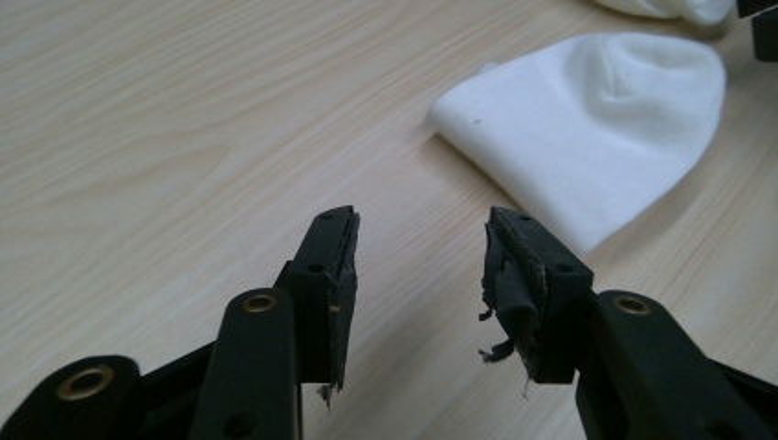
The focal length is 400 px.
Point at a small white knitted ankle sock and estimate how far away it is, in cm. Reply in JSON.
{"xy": [584, 121], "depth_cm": 15.6}
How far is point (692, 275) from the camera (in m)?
0.149
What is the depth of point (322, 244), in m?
0.082
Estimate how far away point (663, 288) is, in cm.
14.5
